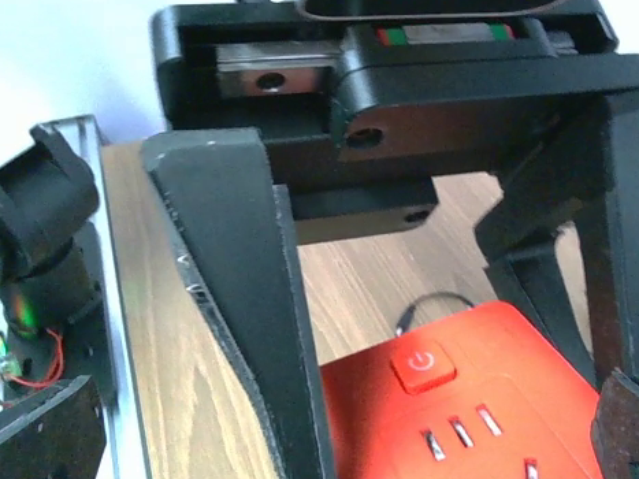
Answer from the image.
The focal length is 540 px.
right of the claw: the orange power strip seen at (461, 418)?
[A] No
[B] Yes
B
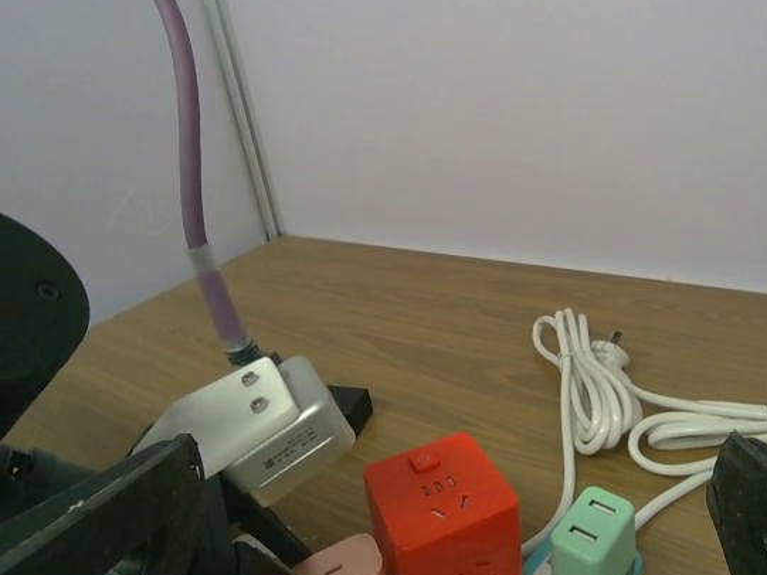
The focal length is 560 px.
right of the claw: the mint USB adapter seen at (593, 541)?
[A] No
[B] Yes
B
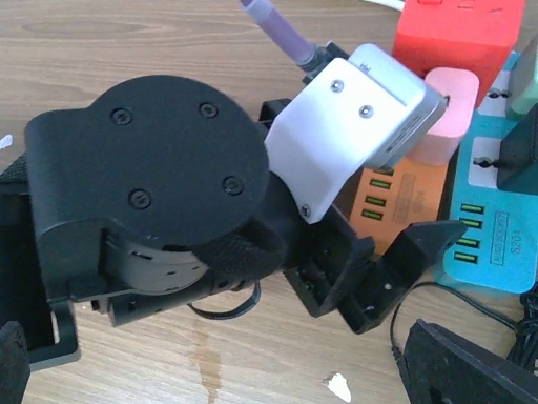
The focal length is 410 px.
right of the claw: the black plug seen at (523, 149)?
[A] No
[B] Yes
B
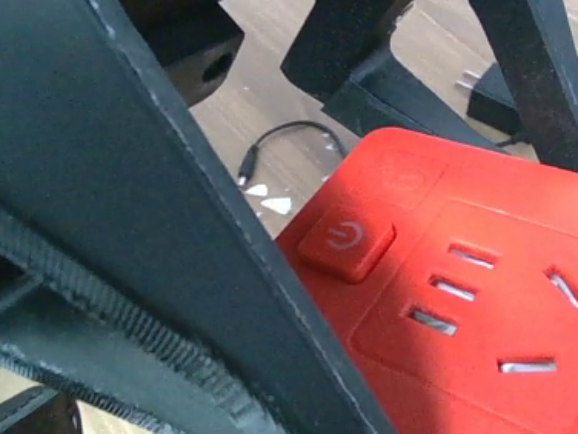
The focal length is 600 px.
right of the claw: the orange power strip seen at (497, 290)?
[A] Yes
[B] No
A
